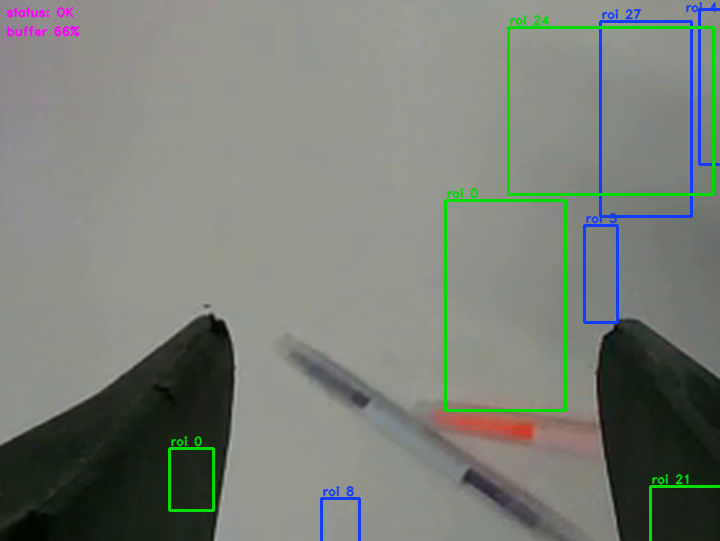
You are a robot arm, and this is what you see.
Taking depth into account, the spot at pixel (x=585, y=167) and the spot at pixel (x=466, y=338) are 7.7 centimetres apart.
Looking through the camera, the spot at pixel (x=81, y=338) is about 50.4 centimetres away.
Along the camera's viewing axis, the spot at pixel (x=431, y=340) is 36.6 centimetres out.
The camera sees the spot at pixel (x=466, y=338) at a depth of 35.6 centimetres.
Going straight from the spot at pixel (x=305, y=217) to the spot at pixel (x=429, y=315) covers 7.0 centimetres.
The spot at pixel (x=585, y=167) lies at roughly 32.1 centimetres from the camera.
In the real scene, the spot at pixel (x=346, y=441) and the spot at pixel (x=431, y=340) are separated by 6.0 centimetres, point to point.
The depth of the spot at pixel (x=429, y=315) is 36.6 centimetres.
